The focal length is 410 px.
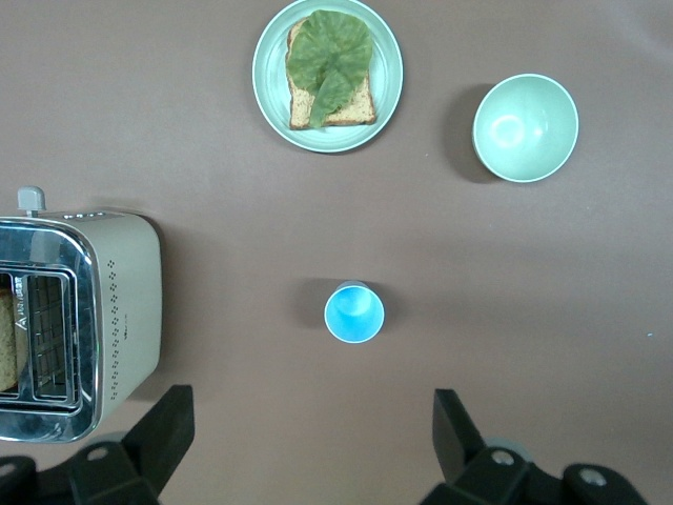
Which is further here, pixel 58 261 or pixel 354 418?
pixel 354 418

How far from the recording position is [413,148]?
1.890 ft

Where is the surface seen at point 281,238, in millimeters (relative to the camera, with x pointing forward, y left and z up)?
(595, 85, 27)

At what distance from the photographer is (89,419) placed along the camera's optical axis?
450mm

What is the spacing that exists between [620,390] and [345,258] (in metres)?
0.48

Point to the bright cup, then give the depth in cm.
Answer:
(354, 312), 59.2 cm

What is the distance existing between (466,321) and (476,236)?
130 mm

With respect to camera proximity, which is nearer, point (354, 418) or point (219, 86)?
point (219, 86)

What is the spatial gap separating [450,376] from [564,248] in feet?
0.84

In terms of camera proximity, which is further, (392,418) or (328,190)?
(392,418)

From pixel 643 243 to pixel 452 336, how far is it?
312 millimetres

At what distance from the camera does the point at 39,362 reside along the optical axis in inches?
17.77

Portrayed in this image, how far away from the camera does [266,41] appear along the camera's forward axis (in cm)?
53.9

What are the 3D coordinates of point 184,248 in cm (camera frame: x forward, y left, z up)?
(59.7, 22.8, 1.2)

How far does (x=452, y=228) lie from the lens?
594 millimetres

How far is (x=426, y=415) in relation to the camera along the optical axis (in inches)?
25.18

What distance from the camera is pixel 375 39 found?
0.54 m

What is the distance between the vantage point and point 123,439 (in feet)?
0.38
